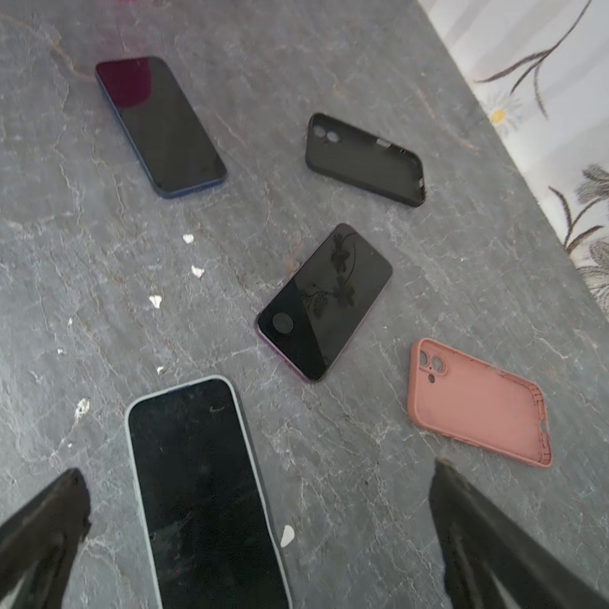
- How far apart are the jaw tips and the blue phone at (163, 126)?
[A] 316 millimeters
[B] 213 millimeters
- [A]
